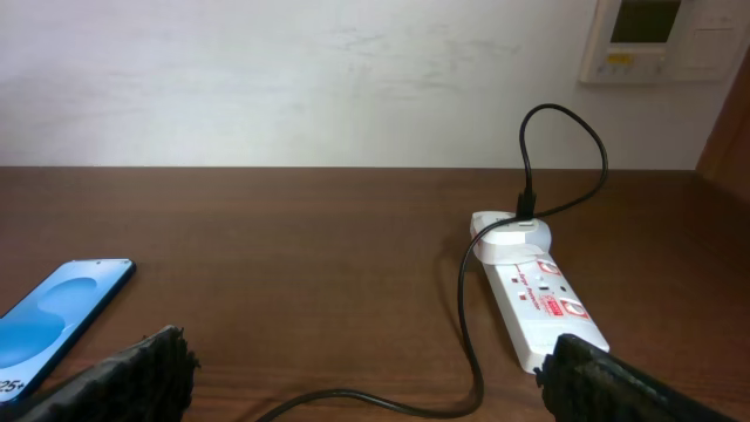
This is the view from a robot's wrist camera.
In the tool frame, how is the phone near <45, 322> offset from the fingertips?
In the end effector's own frame, reaching the phone near <45, 322> takes a move of 274 mm to the left, 145 mm down and 173 mm forward.
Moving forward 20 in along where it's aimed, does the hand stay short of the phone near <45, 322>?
No
